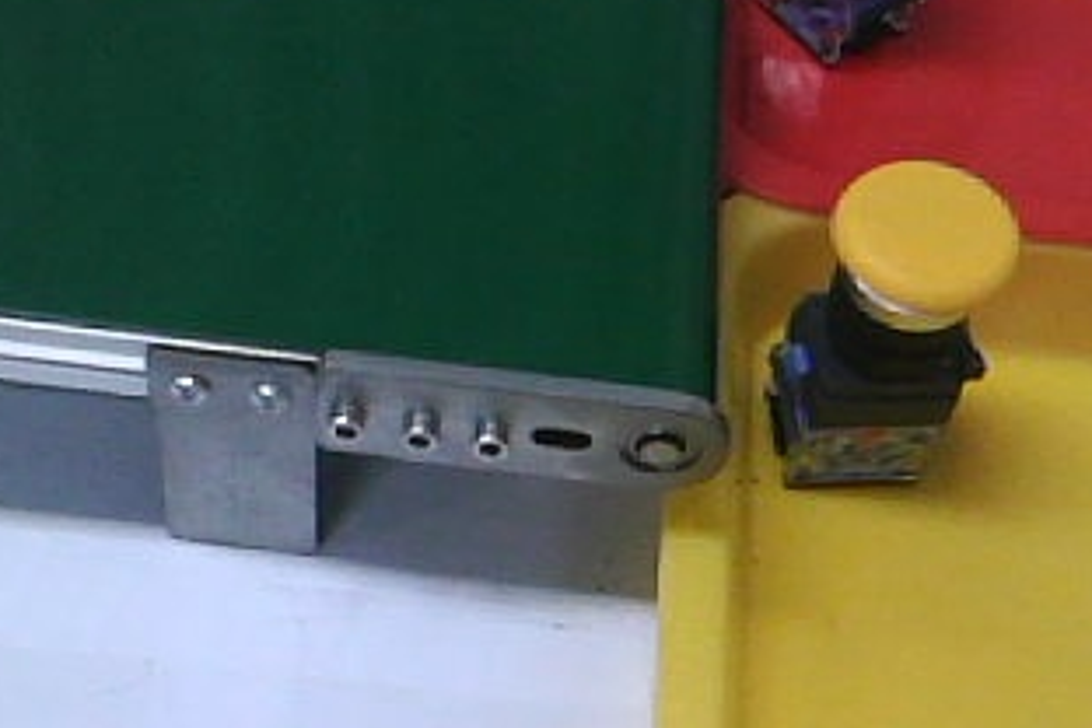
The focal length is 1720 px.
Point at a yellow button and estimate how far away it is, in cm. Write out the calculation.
Position in the image: (925, 232)
Edge pixels: (866, 174), (987, 296)
Span in the image = √((987 - 866)² + (296 - 174)²) = 172 px
Actual span ≈ 3.6 cm
Distance = focal length · actual span / span in the image = 1720 · 3.6 / 172 = 36.0 cm
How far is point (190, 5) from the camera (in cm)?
37.8
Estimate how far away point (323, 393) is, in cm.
33.5
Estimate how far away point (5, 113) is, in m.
0.356
